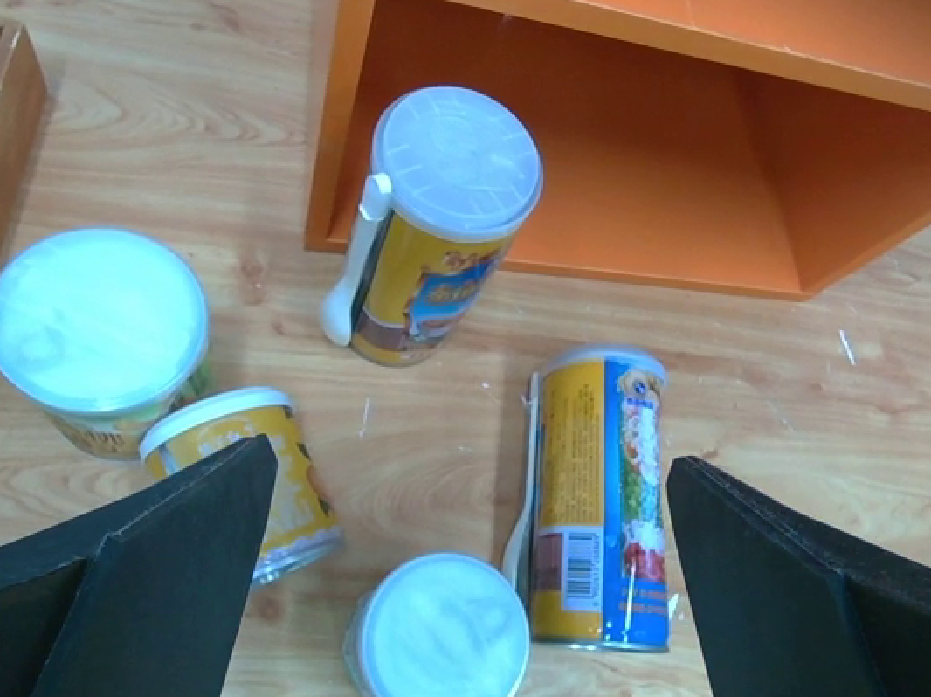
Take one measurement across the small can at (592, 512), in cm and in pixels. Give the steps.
Physical size ≈ 14.1 cm
Edges: (591, 346), (593, 647)
Size in pixels = √((593 − 591)² + (647 − 346)²) = 301 px
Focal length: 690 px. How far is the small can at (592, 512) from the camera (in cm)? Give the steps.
Depth = focal length × physical size / size in pixels = 690 × 14.1 / 301 = 32.3 cm
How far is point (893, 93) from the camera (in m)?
0.29
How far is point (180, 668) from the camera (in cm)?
10.6
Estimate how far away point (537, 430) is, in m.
0.37
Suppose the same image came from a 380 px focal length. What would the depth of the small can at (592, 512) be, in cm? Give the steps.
Depth = focal length × physical size / size in pixels = 380 × 14.1 / 301 = 17.8 cm
